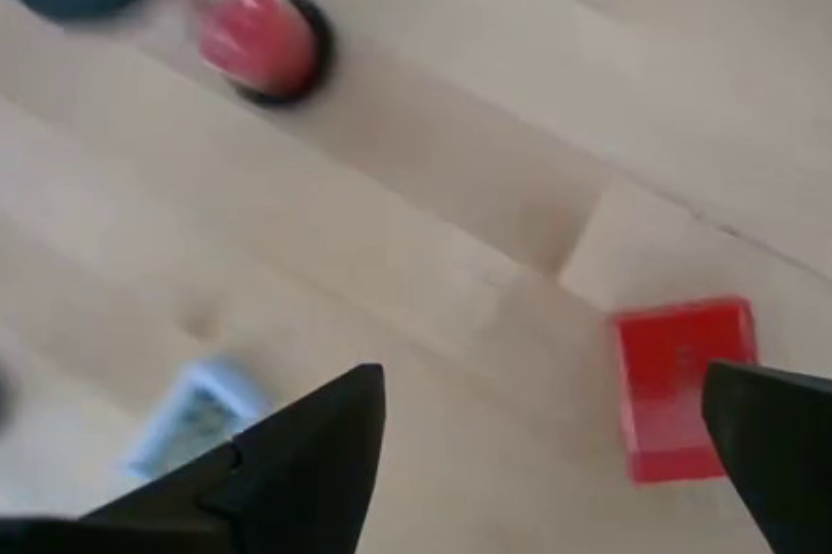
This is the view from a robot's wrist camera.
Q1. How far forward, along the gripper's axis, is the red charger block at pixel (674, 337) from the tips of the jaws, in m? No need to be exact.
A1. around 0.09 m

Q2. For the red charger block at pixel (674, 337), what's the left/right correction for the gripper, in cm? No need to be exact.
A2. 5 cm to the right

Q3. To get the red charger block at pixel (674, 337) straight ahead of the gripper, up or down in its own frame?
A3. down

